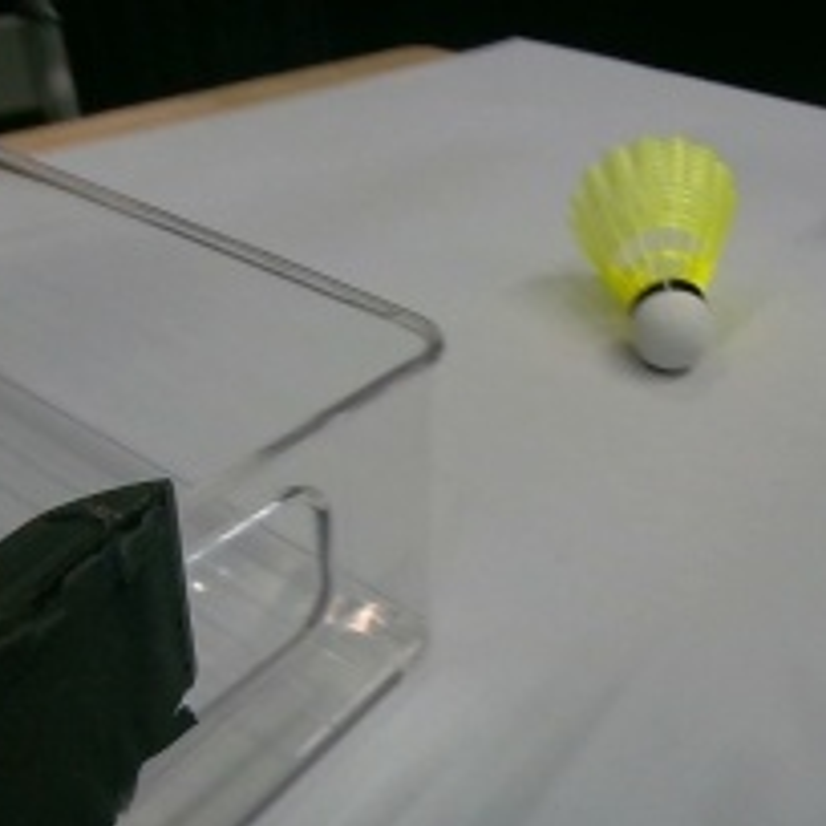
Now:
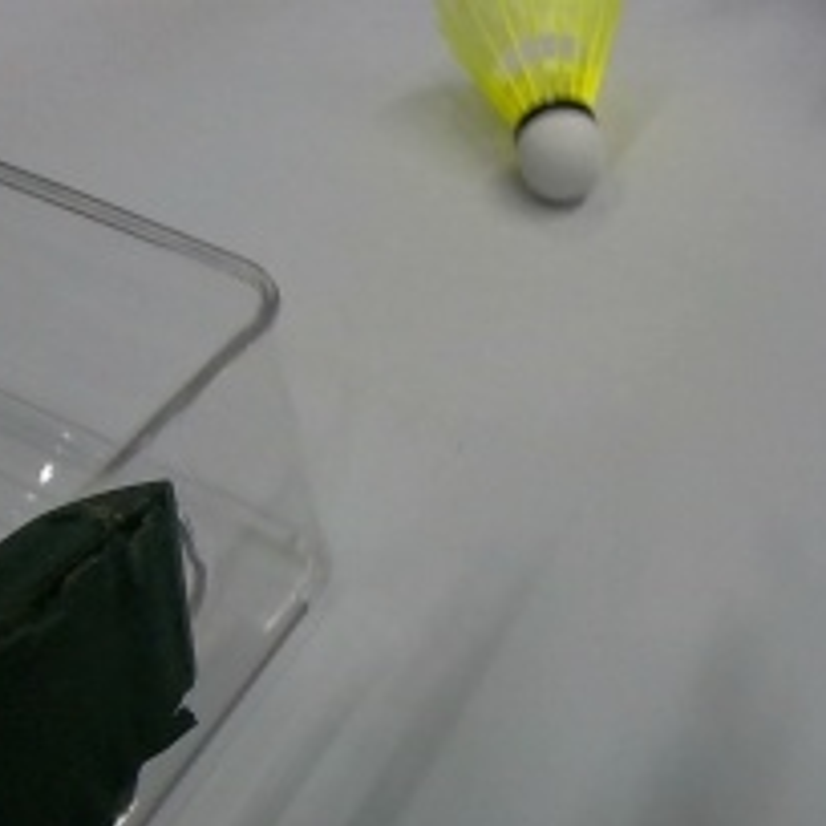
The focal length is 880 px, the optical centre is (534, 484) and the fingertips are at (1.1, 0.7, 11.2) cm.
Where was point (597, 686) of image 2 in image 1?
[682, 789]
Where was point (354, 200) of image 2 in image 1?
[480, 350]
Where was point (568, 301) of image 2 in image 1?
[672, 450]
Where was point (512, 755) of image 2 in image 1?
out of view
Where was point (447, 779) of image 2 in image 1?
out of view
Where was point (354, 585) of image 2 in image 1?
[449, 665]
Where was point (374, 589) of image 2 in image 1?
[468, 671]
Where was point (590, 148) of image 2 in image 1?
[701, 322]
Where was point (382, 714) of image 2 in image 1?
[463, 786]
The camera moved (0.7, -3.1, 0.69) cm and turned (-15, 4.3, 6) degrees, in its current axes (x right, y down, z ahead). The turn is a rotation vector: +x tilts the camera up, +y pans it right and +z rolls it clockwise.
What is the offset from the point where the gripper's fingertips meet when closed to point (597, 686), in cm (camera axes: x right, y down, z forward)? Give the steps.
Match in image 1: (682, 789)
Lens distortion: small
Corrected for the turn = (682, 789) rotated by (15, -4.3, -6) degrees = (626, 533)
Parallax in y = 533 − 686 = -153 px
Pixels from centre = 533 − 484 = 49 px
Depth = (focal length × move down − pixels from centre × move ahead) ÷ parallax = (880 × (-3.1) − 49 × 0.69) ÷ (-153) = (-2728 − 33.81) ÷ (-153) = -2761.81 ÷ (-153) = 18.1 cm
Right of the camera = (x − centre x) × depth ÷ focal length = (597 − 534) × 18.1 ÷ 880 = 1.3 cm
Down from the camera = (y − centre y) × depth ÷ focal length = (686 − 484) × 18.1 ÷ 880 = 4.2 cm
Offset = (right, down, depth) − fingertips = (1.3, 4.2, 18.1) − (1.1, 0.7, 11.2) = (0.2, 3.5, 6.9) cm
Between the fingers? no
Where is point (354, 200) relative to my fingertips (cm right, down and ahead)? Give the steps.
Match in image 1: (480, 350)
Lens distortion: small
Corrected for the turn = (480, 350) rotated by (15, -4.3, -6) degrees = (378, 107)
Parallax in y = 107 − 200 = -93 px
Pixels from centre = 107 − 484 = -377 px
Depth = (focal length × move down − pixels from centre × move ahead) ÷ parallax = (880 × (-3.1) − (-377) × 0.69) ÷ (-93) = (-2728 − (-260.13)) ÷ (-93) = -2467.87 ÷ (-93) = 26.5 cm
Right of the camera = (x − centre x) × depth ÷ focal length = (354 − 534) × 26.5 ÷ 880 = -5.4 cm
Down from the camera = (y − centre y) × depth ÷ focal length = (200 − 484) × 26.5 ÷ 880 = -8.6 cm
Offset = (right, down, depth) − fingertips = (-5.4, -8.6, 26.5) − (1.1, 0.7, 11.2) = (-6.5, -9.3, 15.3) cm
Between the fingers? no
